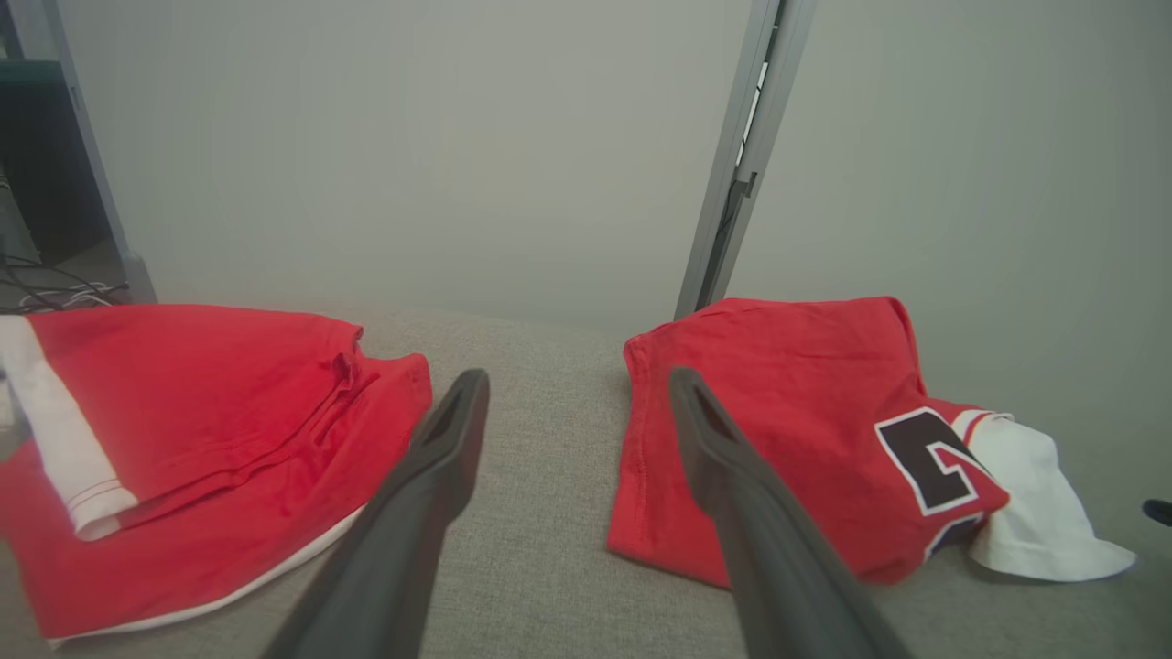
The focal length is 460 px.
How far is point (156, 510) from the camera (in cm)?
19.3
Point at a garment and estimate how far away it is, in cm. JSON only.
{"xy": [873, 447], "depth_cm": 19.7}
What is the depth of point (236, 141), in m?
0.628
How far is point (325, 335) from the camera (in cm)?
29.9
